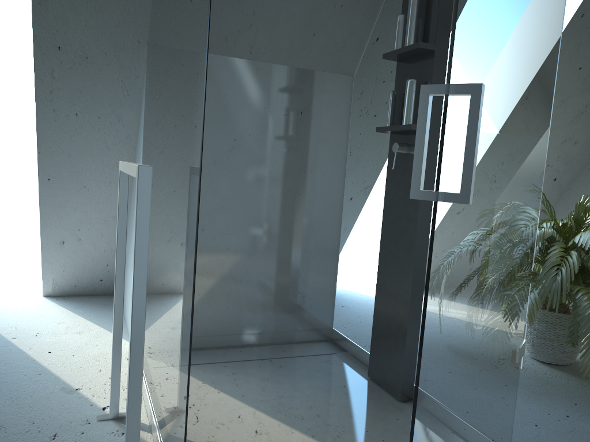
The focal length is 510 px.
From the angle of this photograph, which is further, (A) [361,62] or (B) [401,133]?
(A) [361,62]

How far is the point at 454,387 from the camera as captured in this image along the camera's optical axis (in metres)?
0.85

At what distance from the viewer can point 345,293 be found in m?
2.57

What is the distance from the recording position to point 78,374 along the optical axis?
2.03m

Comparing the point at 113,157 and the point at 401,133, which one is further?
the point at 113,157

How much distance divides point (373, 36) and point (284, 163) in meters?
0.73

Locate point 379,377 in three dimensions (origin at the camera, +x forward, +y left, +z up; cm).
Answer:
(215, -36, -66)

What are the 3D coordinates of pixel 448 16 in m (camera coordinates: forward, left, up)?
(1.88, -0.57, 0.75)

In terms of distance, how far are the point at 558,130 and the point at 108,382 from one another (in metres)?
2.97

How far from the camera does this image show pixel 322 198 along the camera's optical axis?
2590mm

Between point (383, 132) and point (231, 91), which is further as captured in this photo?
point (231, 91)

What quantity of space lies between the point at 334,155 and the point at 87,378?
1.51 metres

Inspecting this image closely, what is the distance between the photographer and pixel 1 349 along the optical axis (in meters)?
2.23

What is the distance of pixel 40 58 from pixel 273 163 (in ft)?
3.57

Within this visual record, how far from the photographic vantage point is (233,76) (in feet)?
7.69

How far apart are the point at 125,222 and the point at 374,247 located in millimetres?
1149

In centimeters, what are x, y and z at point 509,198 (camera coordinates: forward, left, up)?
(107, -45, 5)

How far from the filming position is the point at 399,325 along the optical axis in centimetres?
203

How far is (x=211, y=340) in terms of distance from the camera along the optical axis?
2458 millimetres

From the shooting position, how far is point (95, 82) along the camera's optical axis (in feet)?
7.37

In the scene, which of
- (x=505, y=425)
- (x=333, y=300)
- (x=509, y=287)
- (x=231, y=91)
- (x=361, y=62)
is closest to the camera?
(x=509, y=287)

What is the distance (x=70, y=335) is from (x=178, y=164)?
1519 mm

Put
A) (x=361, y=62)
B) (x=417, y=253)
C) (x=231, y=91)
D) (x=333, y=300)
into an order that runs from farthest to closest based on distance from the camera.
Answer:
(x=333, y=300) → (x=361, y=62) → (x=231, y=91) → (x=417, y=253)
